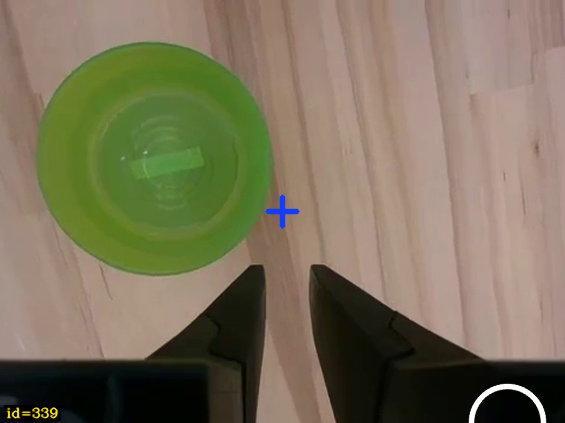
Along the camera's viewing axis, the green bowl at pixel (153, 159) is 230 mm out.
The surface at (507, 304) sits 303 mm from the camera.
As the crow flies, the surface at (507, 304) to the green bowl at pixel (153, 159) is 282 mm.
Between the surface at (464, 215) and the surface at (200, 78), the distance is 208 mm.
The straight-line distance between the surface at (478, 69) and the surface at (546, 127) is 69 mm.
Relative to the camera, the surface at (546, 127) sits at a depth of 290 mm.
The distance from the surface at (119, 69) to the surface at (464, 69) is 226 mm.
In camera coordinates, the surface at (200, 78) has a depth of 224 mm.
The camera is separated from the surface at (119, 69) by 196 mm.
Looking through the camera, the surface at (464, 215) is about 287 mm away.
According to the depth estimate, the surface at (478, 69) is 275 mm from the camera.
